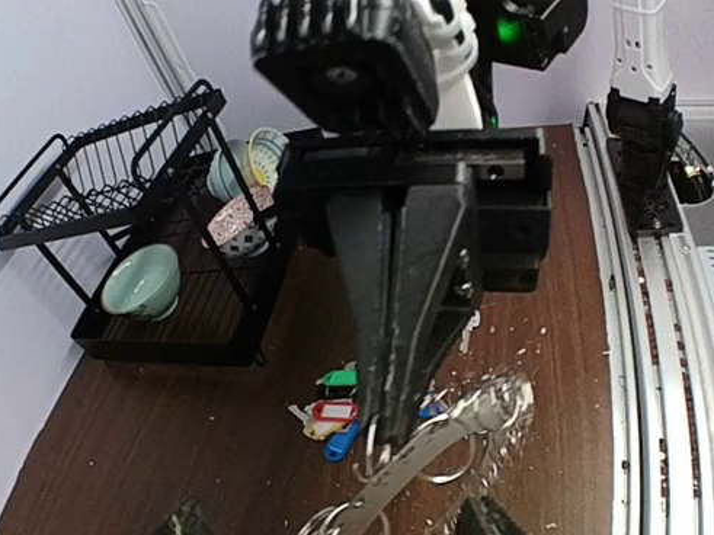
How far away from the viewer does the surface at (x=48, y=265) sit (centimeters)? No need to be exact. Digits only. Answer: 61
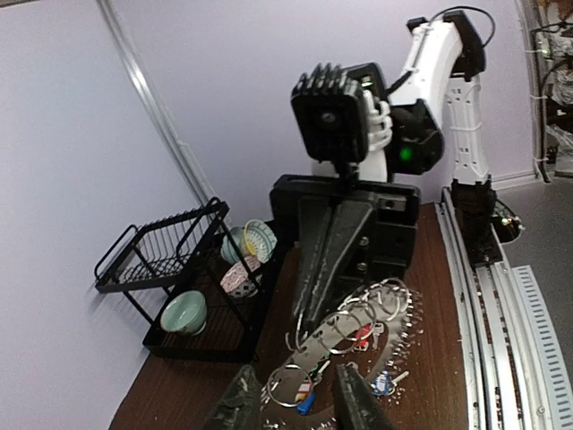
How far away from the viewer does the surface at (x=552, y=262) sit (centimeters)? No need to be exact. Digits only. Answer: 43
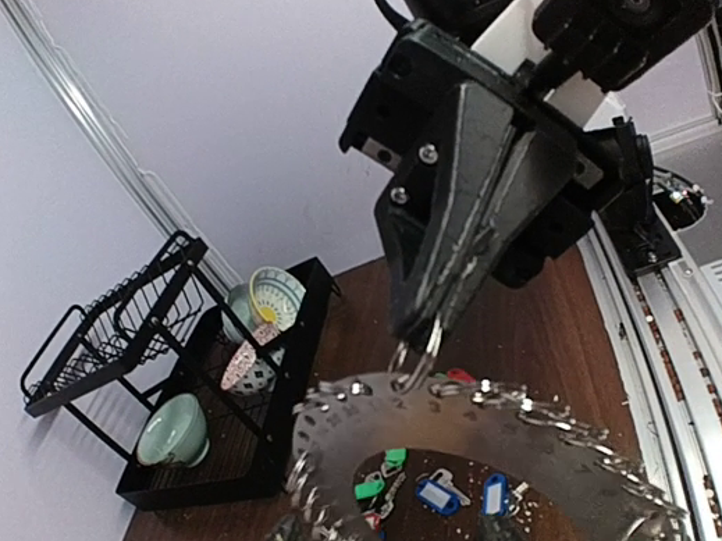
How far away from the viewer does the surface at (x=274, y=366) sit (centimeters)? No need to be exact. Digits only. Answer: 56
